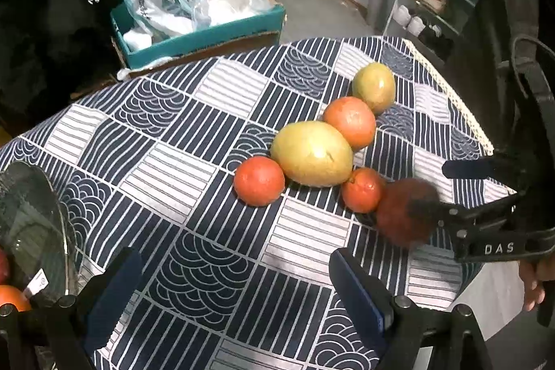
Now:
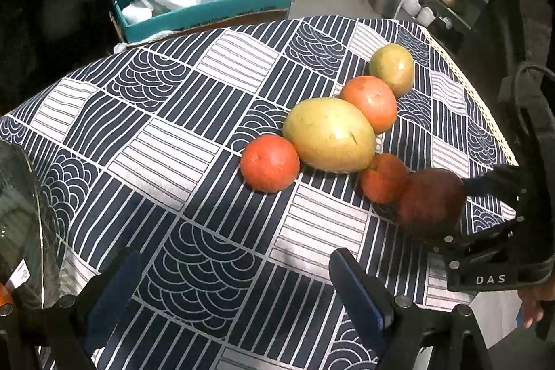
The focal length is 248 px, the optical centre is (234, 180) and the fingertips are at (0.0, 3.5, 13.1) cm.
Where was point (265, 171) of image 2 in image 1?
[255, 189]
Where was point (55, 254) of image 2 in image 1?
[74, 262]
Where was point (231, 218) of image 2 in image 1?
[227, 229]
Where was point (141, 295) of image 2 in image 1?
[151, 295]
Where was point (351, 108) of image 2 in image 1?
[330, 129]
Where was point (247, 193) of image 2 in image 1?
[240, 207]
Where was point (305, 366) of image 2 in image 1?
[295, 356]
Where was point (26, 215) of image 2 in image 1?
[44, 229]
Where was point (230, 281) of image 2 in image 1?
[227, 282]
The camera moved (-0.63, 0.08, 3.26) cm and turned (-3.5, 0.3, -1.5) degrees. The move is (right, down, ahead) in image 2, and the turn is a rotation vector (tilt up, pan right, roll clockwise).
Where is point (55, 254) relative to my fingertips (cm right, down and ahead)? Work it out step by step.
Match in image 1: (74, 262)
Lens distortion: too large to triangulate
Depth ~ 15.4 cm
Right of the camera ~ -14.3 cm
Down from the camera ~ 5.9 cm
From the fingertips = (right, down, depth) - fingertips = (-14.3, 5.9, 15.4) - (0.0, 3.5, 13.1) = (-14.3, 2.4, 2.3) cm
Would the fingertips close on that exact spot? no
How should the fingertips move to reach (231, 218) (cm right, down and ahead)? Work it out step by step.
Match in image 1: (227, 229)
Lens distortion: small
Without the rotation = (227, 229) rotated by (3.5, -0.3, 1.5) degrees = (225, 213)
Disparity in x = 225 - 231 = -6 px, too small to triangulate
Depth ~ 19.4 cm
Right of the camera = (x - centre x) * depth / focal length = (231 - 234) * 19.4 / 248 = -0.2 cm
Down from the camera = (y - centre y) * depth / focal length = (218 - 180) * 19.4 / 248 = 3.0 cm
From the fingertips = (right, down, depth) - fingertips = (-0.2, 3.0, 19.4) - (0.0, 3.5, 13.1) = (-0.2, -0.5, 6.3) cm
Would the fingertips close on that exact spot? no
